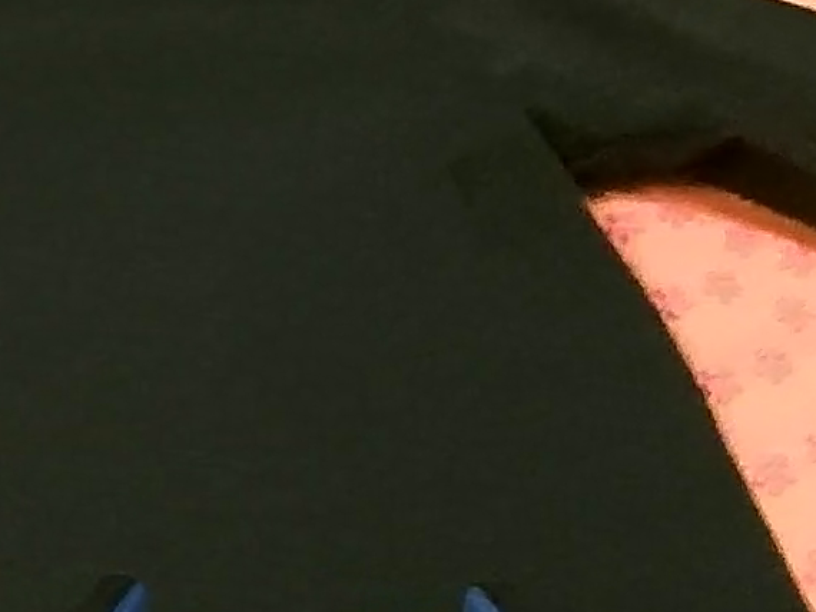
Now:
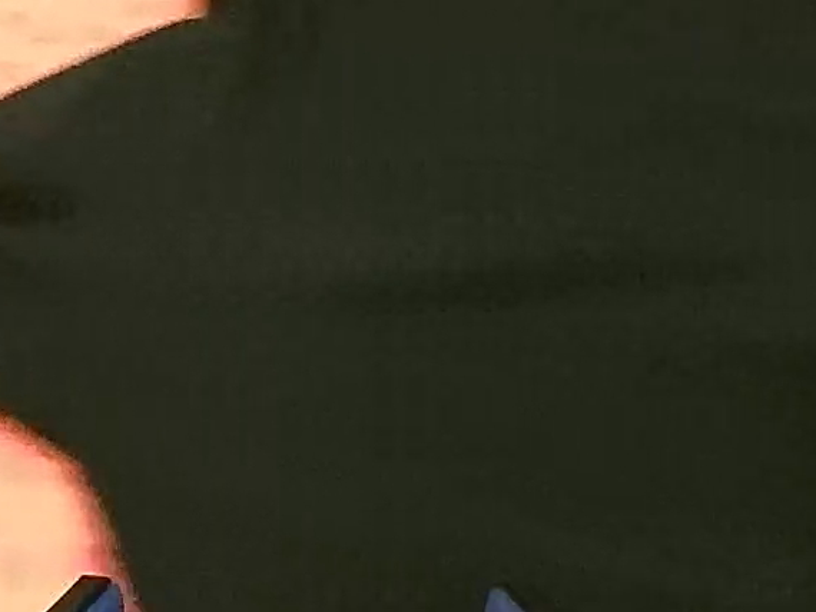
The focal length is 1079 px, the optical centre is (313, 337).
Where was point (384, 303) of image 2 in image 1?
out of view
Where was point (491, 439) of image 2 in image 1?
out of view
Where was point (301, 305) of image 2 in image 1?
out of view
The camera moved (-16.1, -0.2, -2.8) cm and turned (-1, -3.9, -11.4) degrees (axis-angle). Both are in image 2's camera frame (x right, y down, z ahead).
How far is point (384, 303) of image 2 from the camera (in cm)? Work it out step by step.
In image 1: out of view, so can't triangulate
Depth by eye ≈ 29.6 cm
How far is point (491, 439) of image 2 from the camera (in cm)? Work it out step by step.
In image 1: out of view, so can't triangulate
Depth by eye ≈ 27.5 cm
